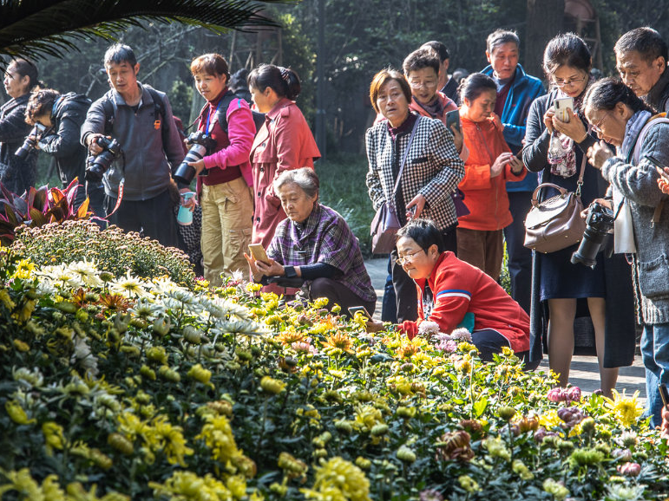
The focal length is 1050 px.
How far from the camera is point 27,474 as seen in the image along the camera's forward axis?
6.43 feet

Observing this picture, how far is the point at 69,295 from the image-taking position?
3.57 metres

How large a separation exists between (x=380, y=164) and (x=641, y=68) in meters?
1.94

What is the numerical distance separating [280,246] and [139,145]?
6.26 ft

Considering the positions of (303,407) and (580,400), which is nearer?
(303,407)

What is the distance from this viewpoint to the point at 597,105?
15.5 ft

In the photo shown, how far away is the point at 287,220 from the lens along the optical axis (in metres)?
6.22

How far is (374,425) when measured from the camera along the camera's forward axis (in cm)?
291

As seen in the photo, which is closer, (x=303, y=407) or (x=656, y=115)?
(x=303, y=407)

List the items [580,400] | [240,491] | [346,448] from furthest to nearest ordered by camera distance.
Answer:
[580,400] > [346,448] > [240,491]

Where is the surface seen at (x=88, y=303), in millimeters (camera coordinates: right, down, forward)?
(-843, 184, 3568)

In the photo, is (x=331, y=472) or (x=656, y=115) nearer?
(x=331, y=472)

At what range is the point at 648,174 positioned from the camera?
4.39 metres

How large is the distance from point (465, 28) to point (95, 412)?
65.4 feet

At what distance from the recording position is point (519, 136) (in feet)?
22.4

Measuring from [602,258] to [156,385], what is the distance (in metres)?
3.10

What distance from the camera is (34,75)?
8698 mm

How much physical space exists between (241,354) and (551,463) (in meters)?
0.99

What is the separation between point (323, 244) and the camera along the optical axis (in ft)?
19.8

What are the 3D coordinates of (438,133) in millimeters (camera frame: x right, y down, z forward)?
(608, -690, 6170)

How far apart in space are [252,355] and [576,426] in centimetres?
103

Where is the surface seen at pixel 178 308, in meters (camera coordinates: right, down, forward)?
(-0.55, 0.20, 3.65)

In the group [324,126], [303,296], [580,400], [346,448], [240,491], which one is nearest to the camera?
[240,491]
